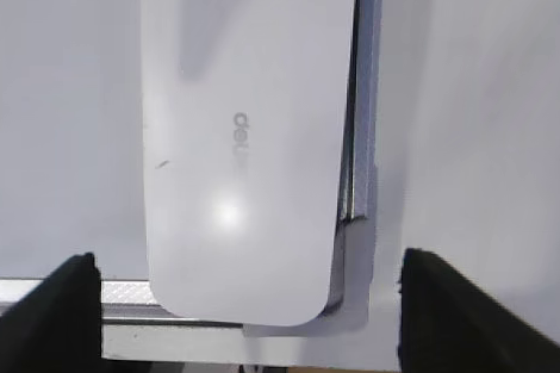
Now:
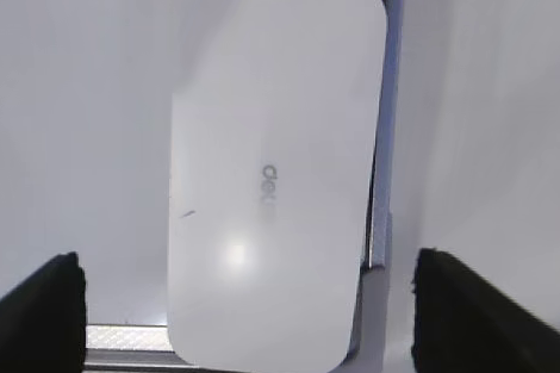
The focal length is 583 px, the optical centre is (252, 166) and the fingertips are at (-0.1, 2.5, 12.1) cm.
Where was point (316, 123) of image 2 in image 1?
[286, 70]
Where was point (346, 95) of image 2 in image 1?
[316, 41]
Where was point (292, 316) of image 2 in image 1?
[271, 266]
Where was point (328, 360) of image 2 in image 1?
[308, 309]
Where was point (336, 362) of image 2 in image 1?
[316, 313]
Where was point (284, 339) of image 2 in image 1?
[264, 288]
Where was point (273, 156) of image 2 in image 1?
[244, 104]
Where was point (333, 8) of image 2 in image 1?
out of view
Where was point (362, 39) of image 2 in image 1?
out of view
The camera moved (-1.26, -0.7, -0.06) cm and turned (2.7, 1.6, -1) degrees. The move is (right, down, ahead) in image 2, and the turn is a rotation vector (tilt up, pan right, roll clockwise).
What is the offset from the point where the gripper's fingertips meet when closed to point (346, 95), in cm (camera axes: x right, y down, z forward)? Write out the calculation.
Match in image 1: (316, 41)
Lens distortion: small
Without the rotation = (316, 41) rotated by (-2.7, -1.6, 1) degrees = (301, 71)
Parallax in x = 301 − 346 = -45 px
Pixels from centre = 301 − 252 = 49 px
Depth = (focal length × move right − pixels from centre × move ahead) / parallax = (583 × (-1.26) − 49 × (-0.06)) / (-45) = (-734.58 − (-2.94)) / (-45) = -731.64 / (-45) = 16.3 cm
Right of the camera = (x − centre x) × depth / focal length = (346 − 252) × 16.3 / 583 = 2.6 cm
Down from the camera = (y − centre y) × depth / focal length = (95 − 166) × 16.3 / 583 = -2.0 cm
From the fingertips = (right, down, depth) − fingertips = (2.6, -2.0, 16.3) − (-0.1, 2.5, 12.1) = (2.7, -4.5, 4.2) cm
If I closed now, would that point be between the fingertips? no
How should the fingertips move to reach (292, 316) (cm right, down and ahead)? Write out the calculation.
Match in image 1: (271, 266)
Lens distortion: small
Without the rotation = (271, 266) rotated by (-2.7, -1.6, 1) degrees = (253, 295)
Parallax in x = 253 − 292 = -39 px
Pixels from centre = 253 − 252 = 1 px
Depth = (focal length × move right − pixels from centre × move ahead) / parallax = (583 × (-1.26) − 1 × (-0.06)) / (-39) = (-734.58 − (-0.06)) / (-39) = -734.52 / (-39) = 18.8 cm
Right of the camera = (x − centre x) × depth / focal length = (292 − 252) × 18.8 / 583 = 1.3 cm
Down from the camera = (y − centre y) × depth / focal length = (316 − 166) × 18.8 / 583 = 4.8 cm
From the fingertips = (right, down, depth) − fingertips = (1.3, 4.8, 18.8) − (-0.1, 2.5, 12.1) = (1.4, 2.3, 6.7) cm
If I closed now, would that point be between the fingertips? no
